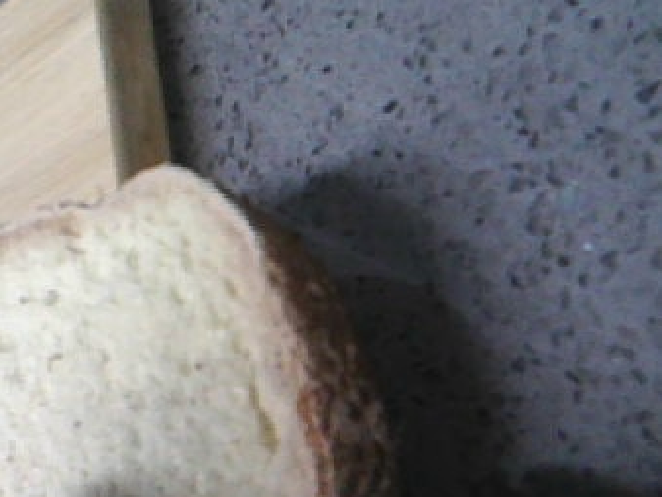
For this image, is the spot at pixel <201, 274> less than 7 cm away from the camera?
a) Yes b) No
b) No
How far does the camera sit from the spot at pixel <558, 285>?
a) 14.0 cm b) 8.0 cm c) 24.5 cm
a) 14.0 cm
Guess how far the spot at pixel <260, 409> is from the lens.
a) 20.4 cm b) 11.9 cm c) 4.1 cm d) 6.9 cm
b) 11.9 cm
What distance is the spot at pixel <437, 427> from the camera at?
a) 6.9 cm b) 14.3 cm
b) 14.3 cm
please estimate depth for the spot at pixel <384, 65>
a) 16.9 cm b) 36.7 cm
a) 16.9 cm
